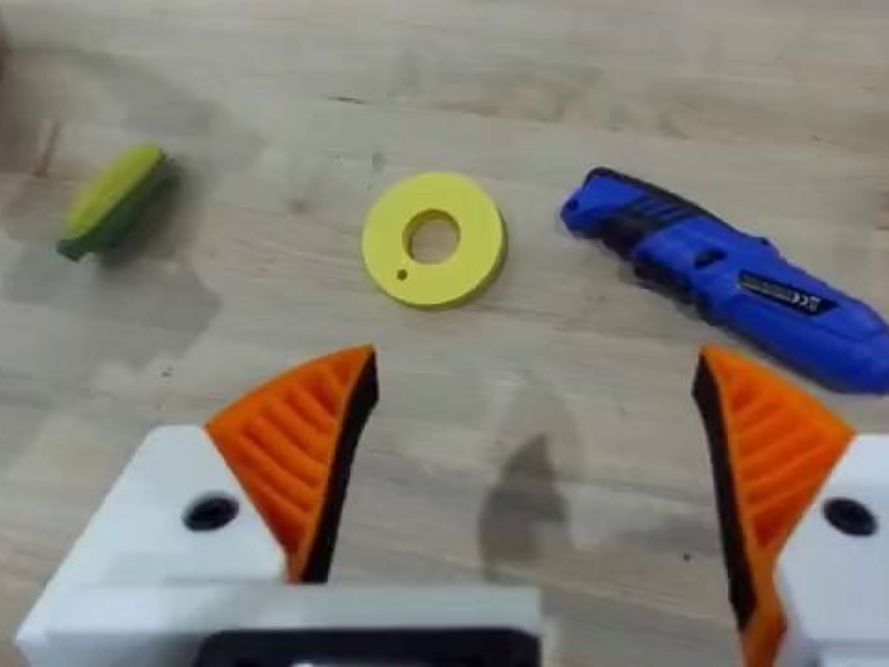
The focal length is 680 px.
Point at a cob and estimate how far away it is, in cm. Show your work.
Location: (113, 201)
Endpoints: (62, 254), (164, 152)
Size in pixels = sqrt((164 - 62)^2 + (254 - 152)^2) = 144 px
Real size: about 9.3 cm
Depth = focal length * real size / size in pixels = 680 * 9.3 / 144 = 43.9 cm
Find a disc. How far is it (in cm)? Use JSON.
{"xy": [434, 238], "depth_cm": 44.1}
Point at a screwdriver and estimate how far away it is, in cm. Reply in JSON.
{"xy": [747, 288], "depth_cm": 36.9}
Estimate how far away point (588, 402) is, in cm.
40.4
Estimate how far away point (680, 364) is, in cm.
40.5
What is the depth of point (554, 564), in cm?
38.2
